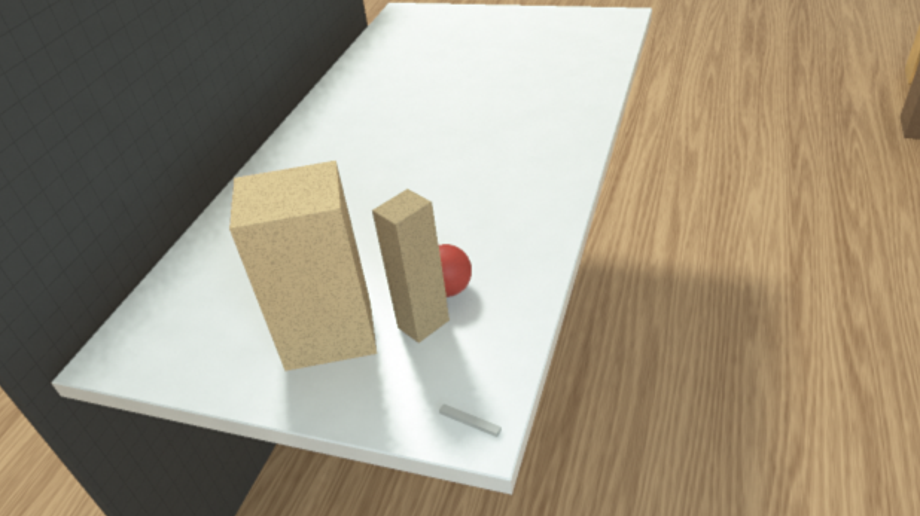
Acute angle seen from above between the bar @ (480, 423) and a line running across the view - 30°
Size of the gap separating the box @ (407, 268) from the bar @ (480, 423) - 11 cm
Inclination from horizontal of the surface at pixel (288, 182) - 0°
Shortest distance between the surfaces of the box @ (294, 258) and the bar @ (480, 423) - 12 cm
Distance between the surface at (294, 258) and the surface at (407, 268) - 13 cm
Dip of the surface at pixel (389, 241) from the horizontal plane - 90°
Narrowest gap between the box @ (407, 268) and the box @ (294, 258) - 3 cm
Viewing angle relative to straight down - 51°
